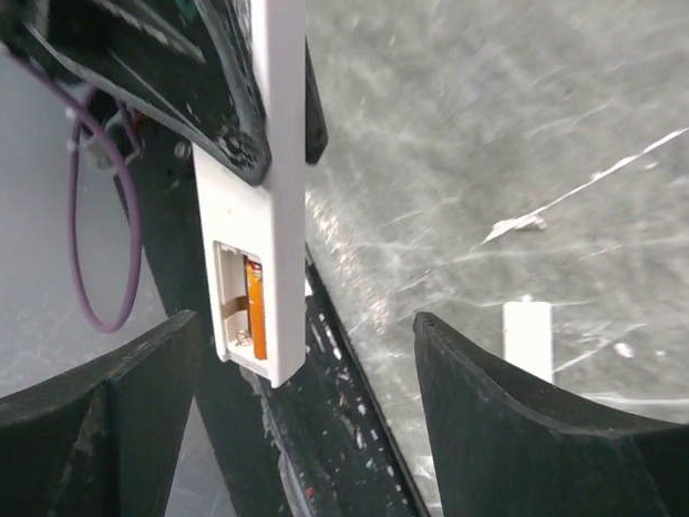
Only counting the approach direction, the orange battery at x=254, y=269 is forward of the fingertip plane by 2.8 cm.
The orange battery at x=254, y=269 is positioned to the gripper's left.
